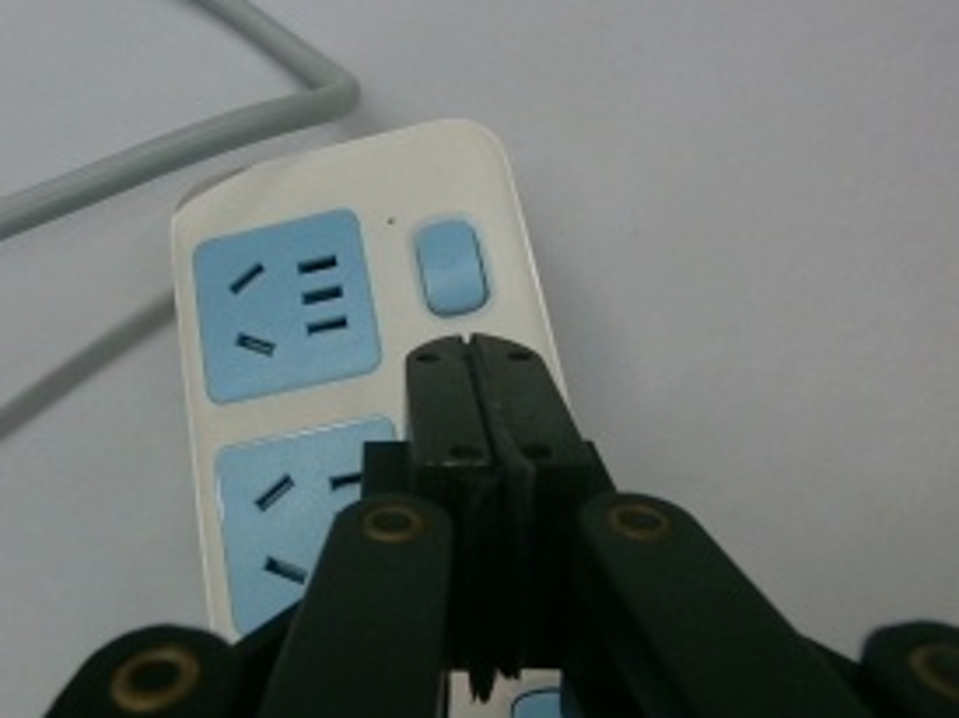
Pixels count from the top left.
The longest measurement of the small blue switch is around 19 mm.
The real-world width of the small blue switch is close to 11 mm.
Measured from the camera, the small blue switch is 145 mm away.
